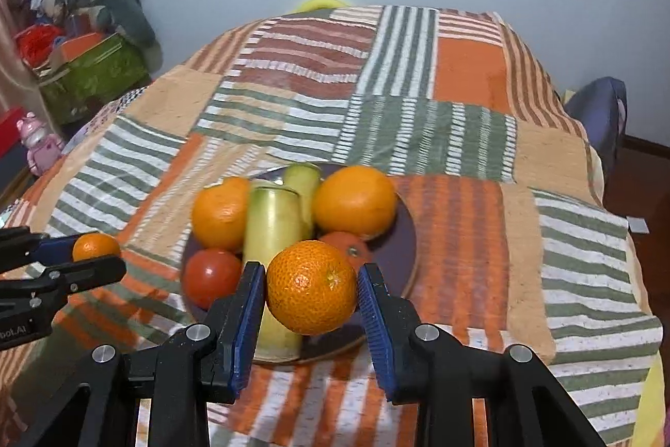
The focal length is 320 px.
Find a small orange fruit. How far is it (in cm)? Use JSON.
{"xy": [310, 280], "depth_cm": 10.7}
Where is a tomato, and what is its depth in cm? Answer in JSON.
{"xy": [213, 271], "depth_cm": 21.0}
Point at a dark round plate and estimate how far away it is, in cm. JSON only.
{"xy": [394, 250], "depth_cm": 23.1}
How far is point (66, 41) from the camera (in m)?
0.976
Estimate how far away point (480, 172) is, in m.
0.332
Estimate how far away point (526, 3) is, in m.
0.843
